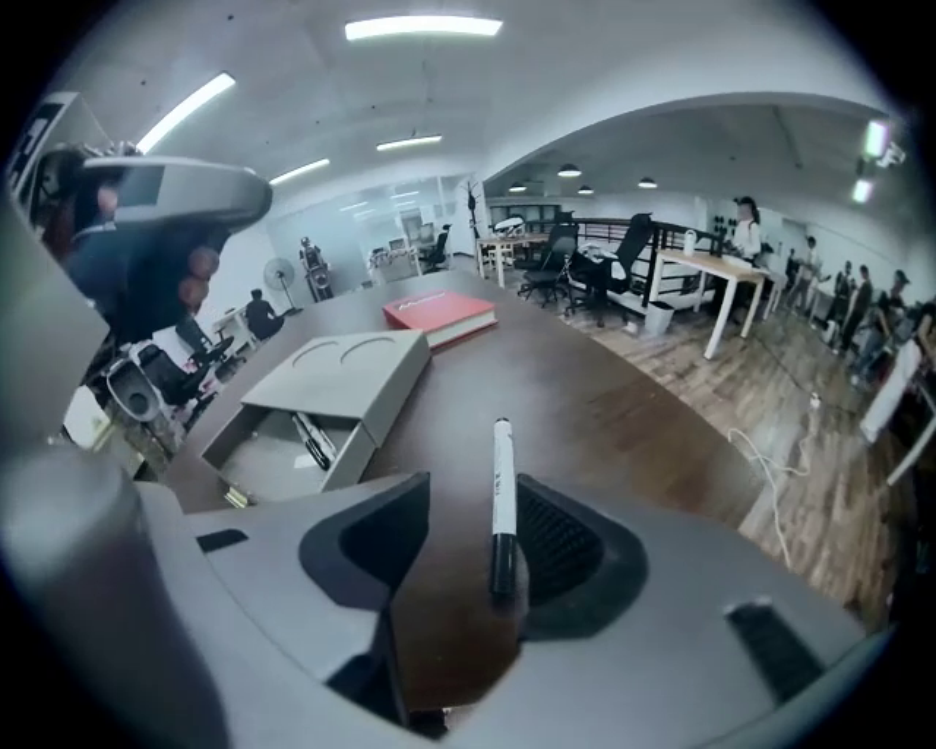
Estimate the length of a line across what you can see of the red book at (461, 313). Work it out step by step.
Real span ≈ 17.1 cm
Opposite edges: (403, 325), (493, 307)
Span in pixels = √((493 - 403)² + (325 - 307)²) = 92 px
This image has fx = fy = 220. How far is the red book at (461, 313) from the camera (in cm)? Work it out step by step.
Depth = focal length · real span / span in pixels = 220 · 17.1 / 92 = 40.9 cm
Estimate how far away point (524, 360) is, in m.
0.31
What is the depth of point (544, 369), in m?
0.29
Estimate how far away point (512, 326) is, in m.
0.41
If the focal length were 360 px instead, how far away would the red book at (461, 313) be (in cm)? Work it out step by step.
Depth = focal length · real span / span in pixels = 360 · 17.1 / 92 = 66.9 cm
